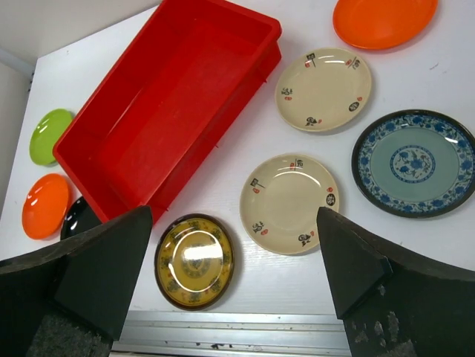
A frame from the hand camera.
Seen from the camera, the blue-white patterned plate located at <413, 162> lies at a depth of 39 centimetres.
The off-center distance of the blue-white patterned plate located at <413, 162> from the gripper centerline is 24 centimetres to the right.
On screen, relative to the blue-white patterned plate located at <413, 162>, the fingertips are lower.
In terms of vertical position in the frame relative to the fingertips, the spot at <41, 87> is further up.
